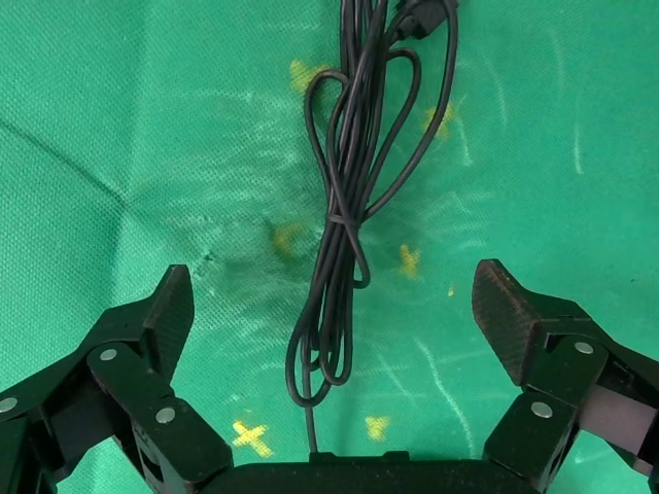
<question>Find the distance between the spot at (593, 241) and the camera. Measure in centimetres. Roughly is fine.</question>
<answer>22</answer>
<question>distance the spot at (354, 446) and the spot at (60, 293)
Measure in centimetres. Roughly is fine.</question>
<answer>14</answer>
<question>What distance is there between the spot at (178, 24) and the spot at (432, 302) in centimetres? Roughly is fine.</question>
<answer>15</answer>
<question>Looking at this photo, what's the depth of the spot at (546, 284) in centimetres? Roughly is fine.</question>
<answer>22</answer>
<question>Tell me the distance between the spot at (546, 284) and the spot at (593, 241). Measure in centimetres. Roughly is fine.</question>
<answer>3</answer>
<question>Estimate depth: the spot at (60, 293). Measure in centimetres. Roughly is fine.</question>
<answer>15</answer>
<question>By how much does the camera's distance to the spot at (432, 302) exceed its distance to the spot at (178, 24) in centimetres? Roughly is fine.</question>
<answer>6</answer>
